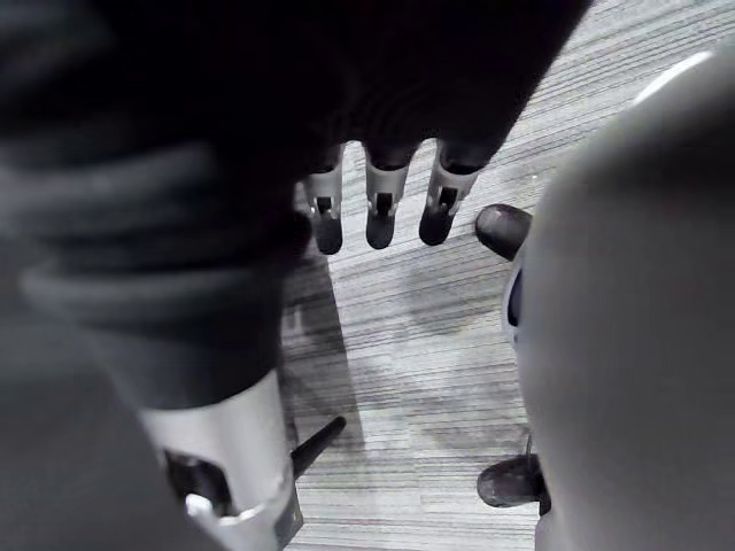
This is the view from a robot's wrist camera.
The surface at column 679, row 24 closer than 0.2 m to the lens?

No.

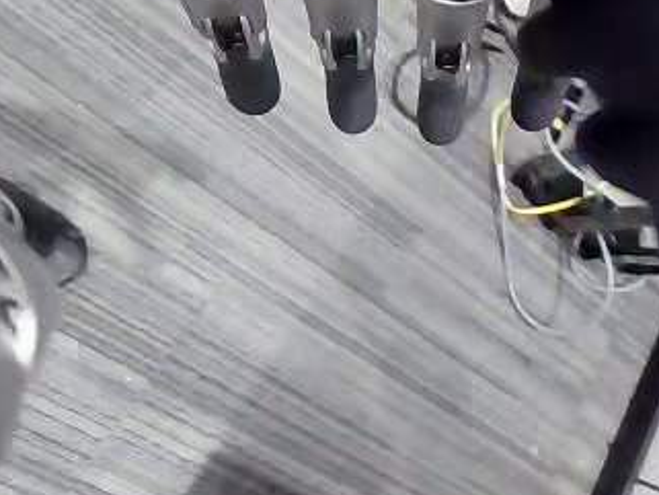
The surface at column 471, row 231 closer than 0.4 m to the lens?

No.

